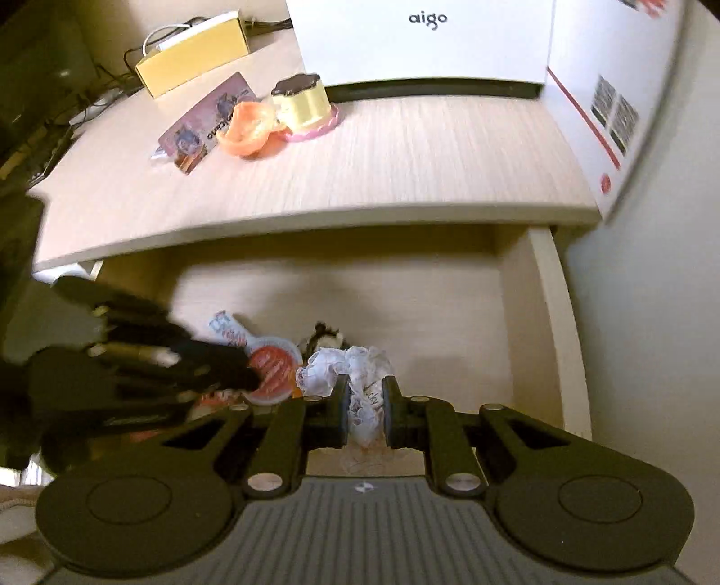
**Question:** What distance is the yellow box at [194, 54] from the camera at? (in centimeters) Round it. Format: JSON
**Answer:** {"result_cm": 42}

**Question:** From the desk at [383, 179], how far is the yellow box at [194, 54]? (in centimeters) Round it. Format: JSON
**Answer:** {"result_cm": 53}

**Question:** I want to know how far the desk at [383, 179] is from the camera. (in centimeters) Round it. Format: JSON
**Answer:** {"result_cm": 19}

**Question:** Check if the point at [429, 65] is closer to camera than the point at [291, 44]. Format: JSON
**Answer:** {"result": true}

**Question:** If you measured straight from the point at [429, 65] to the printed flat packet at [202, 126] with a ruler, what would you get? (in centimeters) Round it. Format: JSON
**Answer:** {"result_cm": 20}

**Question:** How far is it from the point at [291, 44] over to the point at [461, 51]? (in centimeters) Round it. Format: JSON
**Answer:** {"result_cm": 32}

